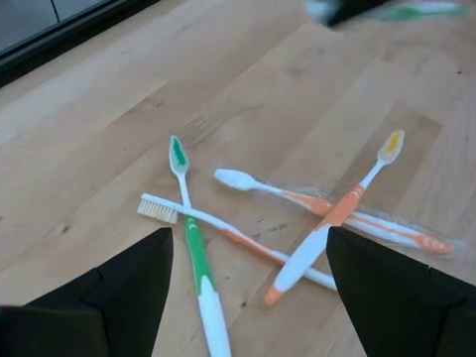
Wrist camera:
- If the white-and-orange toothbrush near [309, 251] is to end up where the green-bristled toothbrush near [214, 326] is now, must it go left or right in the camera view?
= left
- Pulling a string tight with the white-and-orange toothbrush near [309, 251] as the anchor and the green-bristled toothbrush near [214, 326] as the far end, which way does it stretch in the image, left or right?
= left
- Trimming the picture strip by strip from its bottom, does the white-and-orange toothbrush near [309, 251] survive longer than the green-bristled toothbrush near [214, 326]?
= yes
